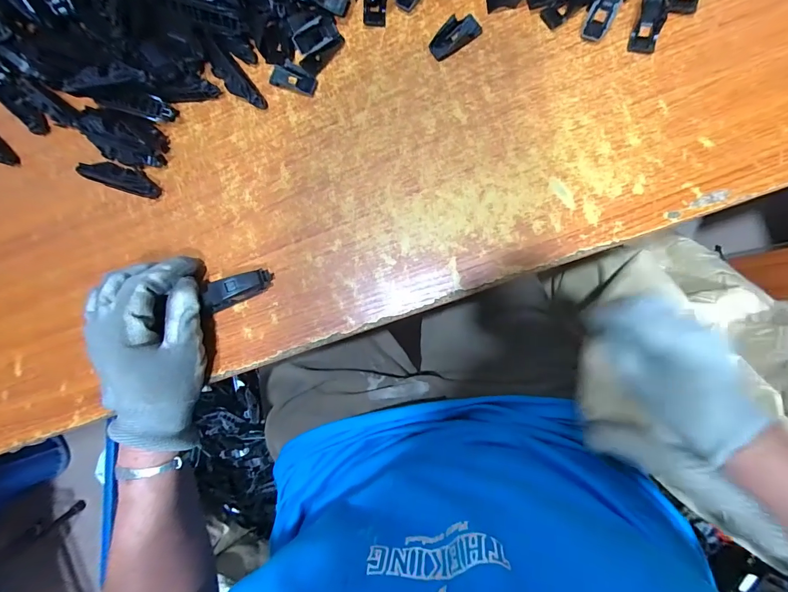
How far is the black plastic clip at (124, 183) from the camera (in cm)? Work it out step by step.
Edge pixels: (76, 166), (162, 190)
Physical span ≈ 8.2 cm
Span in the image = √((162 - 76)² + (190 - 166)²) = 89 px
Focal length ≈ 380 px
Distance from the camera = focal length · physical span / span in the image = 380 · 8.2 / 89 = 35.0 cm
